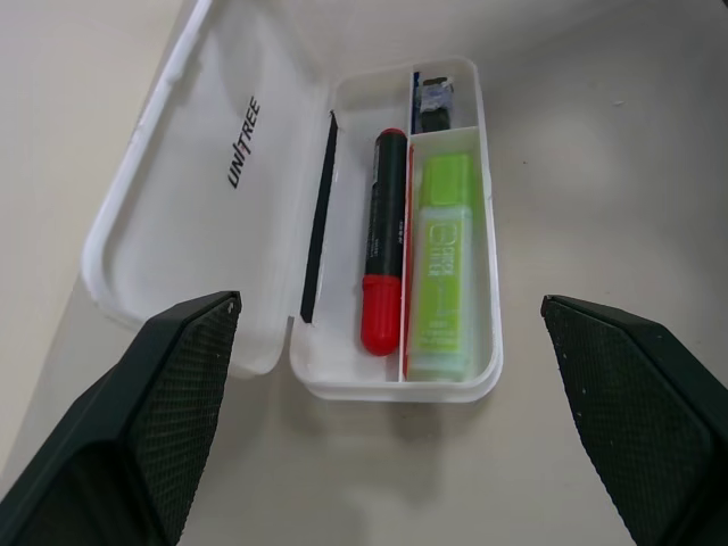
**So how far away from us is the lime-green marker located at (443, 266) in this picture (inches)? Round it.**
Approx. 8 in.

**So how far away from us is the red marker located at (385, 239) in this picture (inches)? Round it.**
Approx. 8 in.

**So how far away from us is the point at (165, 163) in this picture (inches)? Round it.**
Approx. 6 in.

